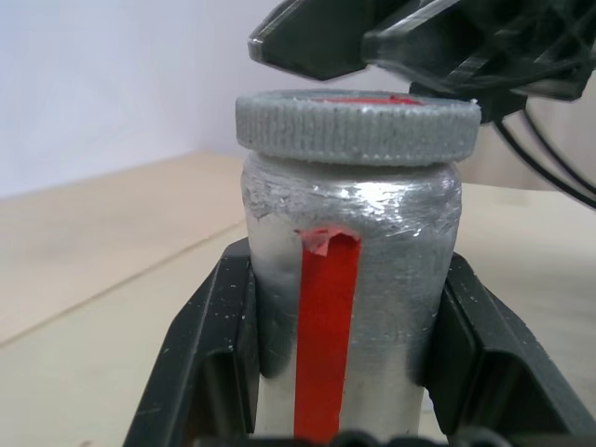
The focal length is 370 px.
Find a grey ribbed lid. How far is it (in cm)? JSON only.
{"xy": [331, 126], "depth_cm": 5.6}
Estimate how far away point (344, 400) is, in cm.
7.2
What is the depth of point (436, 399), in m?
0.07
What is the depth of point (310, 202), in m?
0.06
